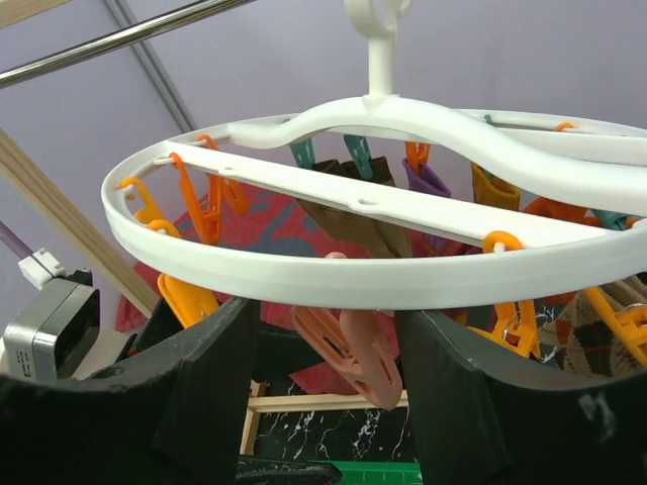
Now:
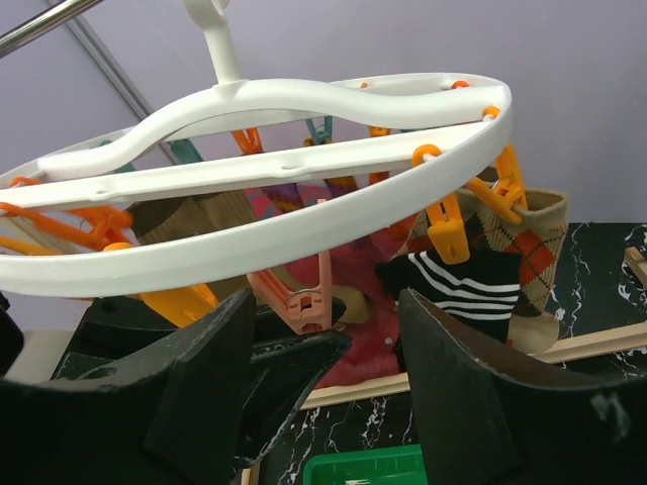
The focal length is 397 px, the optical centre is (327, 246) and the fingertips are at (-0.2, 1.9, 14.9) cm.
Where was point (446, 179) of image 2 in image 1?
[518, 282]
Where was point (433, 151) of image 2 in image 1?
[508, 242]
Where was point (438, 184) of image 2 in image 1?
[505, 284]
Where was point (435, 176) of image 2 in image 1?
[501, 273]
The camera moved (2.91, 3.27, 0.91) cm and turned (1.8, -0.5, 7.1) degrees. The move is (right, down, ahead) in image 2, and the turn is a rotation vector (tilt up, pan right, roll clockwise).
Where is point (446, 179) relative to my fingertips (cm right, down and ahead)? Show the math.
Match in image 1: (518, 282)
Lens distortion: small
Without the rotation = (518, 282) rotated by (-1.8, 0.5, -7.1) degrees = (527, 270)
Disparity in y = 270 − 179 = 91 px
Pixels from centre = 270 − 246 = 24 px
Depth = (focal length × move down − pixels from centre × move ahead) ÷ disparity = (397 × 3.27 − 24 × 0.91) ÷ 91 = (1298.19 − 21.84) ÷ 91 = 1276.35 ÷ 91 = 14.0 cm
Right of the camera = (x − centre x) × depth ÷ focal length = (446 − 327) × 14.0 ÷ 397 = 4.2 cm
Down from the camera = (y − centre y) × depth ÷ focal length = (179 − 246) × 14.0 ÷ 397 = -2.4 cm
Offset = (right, down, depth) − fingertips = (4.2, -2.4, 14.0) − (-0.2, 1.9, 14.9) = (4.4, -4.3, -0.9) cm
Would closing now pinch that exact spot? no
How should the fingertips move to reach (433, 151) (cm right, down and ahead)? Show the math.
Match in image 1: (508, 242)
Lens distortion: small
Without the rotation = (508, 242) rotated by (-1.8, 0.5, -7.1) degrees = (511, 232)
Disparity in y = 232 − 151 = 81 px
Pixels from centre = 232 − 246 = -14 px
Depth = (focal length × move down − pixels from centre × move ahead) ÷ disparity = (397 × 3.27 − (-14) × 0.91) ÷ 81 = (1298.19 − (-12.74)) ÷ 81 = 1310.93 ÷ 81 = 16.2 cm
Right of the camera = (x − centre x) × depth ÷ focal length = (433 − 327) × 16.2 ÷ 397 = 4.3 cm
Down from the camera = (y − centre y) × depth ÷ focal length = (151 − 246) × 16.2 ÷ 397 = -3.9 cm
Offset = (right, down, depth) − fingertips = (4.3, -3.9, 16.2) − (-0.2, 1.9, 14.9) = (4.5, -5.8, 1.3) cm
Would closing now pinch that exact spot? no
